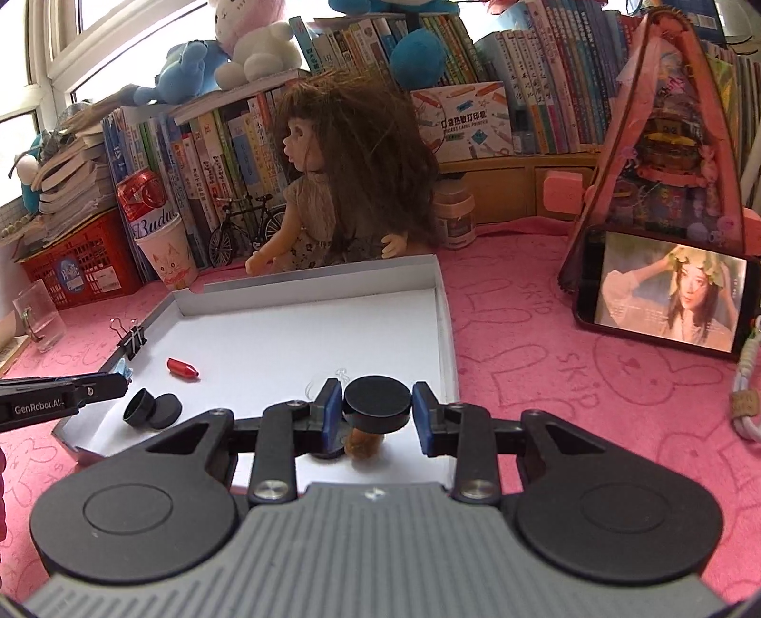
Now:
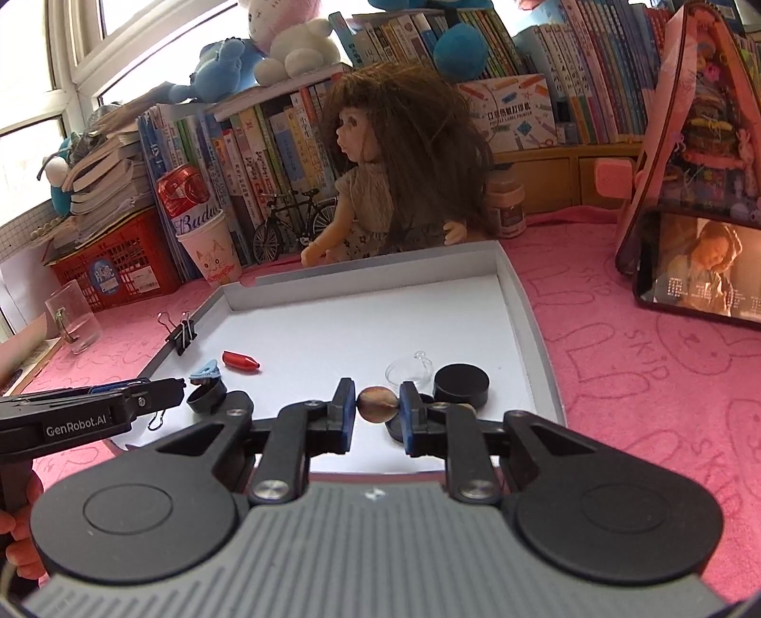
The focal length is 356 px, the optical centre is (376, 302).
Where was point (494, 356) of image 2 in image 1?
[418, 374]
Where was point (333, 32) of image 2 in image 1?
[294, 36]
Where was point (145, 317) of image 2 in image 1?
[106, 318]
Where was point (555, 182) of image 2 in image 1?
[508, 192]
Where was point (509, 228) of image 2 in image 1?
[456, 239]
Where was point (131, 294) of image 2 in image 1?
[95, 293]
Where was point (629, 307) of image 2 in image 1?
[567, 327]
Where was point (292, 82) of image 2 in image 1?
[249, 88]
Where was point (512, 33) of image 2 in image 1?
[475, 39]
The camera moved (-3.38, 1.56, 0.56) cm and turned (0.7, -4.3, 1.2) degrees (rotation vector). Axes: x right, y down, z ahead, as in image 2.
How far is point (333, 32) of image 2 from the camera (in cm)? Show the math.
In image 1: (294, 36)
Lens distortion: too large to triangulate
Estimated depth: about 41.4 cm
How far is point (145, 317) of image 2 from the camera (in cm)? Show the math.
In image 1: (106, 318)
Lens distortion: too large to triangulate
Estimated depth: about 47.2 cm
